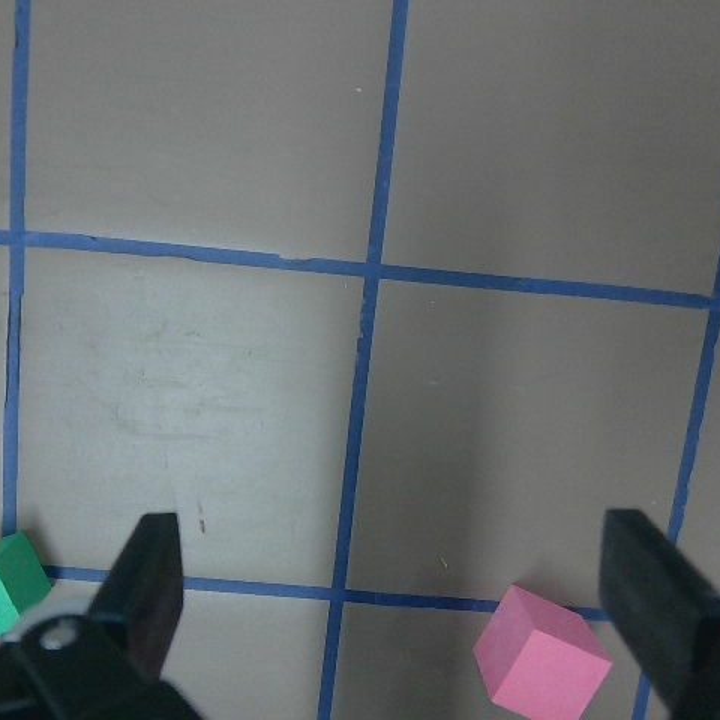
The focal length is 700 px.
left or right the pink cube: right
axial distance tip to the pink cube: 266 mm
